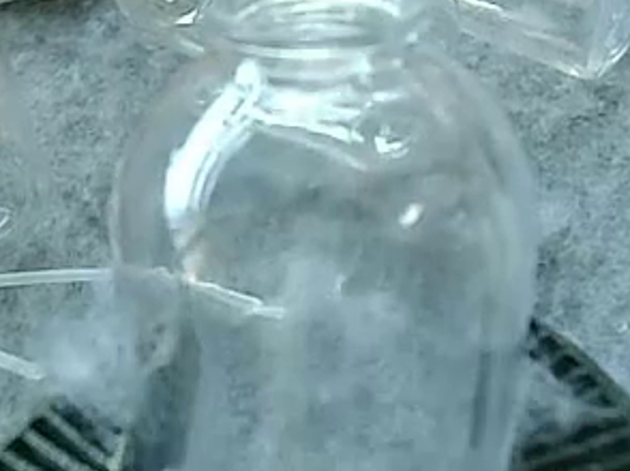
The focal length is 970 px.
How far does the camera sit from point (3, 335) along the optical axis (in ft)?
0.738

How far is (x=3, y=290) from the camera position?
0.762 ft

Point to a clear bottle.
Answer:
[324, 302]

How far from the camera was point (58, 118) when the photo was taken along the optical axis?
26.2cm

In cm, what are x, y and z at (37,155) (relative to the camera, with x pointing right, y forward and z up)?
(-7.5, 25.6, 2.2)

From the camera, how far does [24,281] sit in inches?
9.14

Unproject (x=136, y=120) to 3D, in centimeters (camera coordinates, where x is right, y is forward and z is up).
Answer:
(-4.8, 25.7, 3.1)

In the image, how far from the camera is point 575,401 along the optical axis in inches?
4.28

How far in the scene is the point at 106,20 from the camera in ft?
0.928

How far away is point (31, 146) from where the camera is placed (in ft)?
0.847

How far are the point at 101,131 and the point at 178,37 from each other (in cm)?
3.7

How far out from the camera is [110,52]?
27.4 cm
